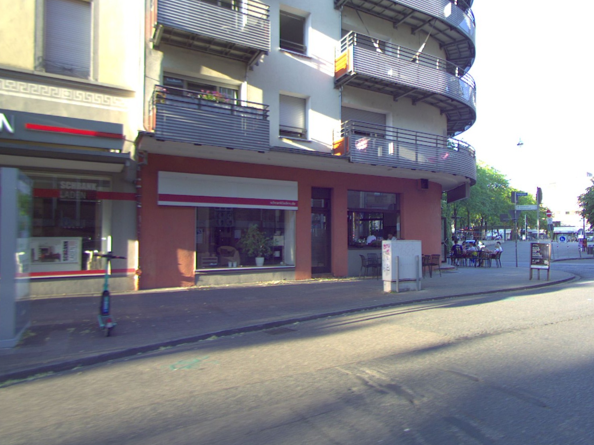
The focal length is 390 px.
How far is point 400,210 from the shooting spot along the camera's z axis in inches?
615

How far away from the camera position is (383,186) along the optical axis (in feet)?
49.7

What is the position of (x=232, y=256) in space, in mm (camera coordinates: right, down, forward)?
(-2305, 1193, 14408)

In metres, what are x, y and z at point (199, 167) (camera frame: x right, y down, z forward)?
(-2.90, -1.58, 11.96)

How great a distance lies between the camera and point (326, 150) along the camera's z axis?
540 inches

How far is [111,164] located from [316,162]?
6113 mm

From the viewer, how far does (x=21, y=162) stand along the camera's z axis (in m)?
10.0

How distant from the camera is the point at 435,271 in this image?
14820mm

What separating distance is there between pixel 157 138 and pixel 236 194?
281 centimetres

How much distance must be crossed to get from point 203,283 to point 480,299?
24.1 feet

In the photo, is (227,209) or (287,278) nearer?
(287,278)

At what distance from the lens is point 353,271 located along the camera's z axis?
1443 cm

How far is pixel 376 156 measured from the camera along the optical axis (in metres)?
13.2

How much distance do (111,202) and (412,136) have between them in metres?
10.00

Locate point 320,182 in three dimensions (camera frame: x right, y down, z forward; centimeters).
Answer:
(84, -136, 1384)

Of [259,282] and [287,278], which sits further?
[287,278]

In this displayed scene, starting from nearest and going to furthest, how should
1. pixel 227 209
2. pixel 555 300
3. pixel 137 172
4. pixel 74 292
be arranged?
pixel 555 300
pixel 74 292
pixel 137 172
pixel 227 209

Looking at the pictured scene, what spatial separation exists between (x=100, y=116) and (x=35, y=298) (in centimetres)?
472

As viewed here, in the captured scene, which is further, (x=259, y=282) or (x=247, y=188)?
(x=247, y=188)

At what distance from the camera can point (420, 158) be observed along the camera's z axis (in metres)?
14.1

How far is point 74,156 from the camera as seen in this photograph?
9.32m

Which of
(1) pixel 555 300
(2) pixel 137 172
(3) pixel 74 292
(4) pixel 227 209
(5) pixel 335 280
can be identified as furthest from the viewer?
(4) pixel 227 209

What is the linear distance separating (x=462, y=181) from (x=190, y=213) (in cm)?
1181
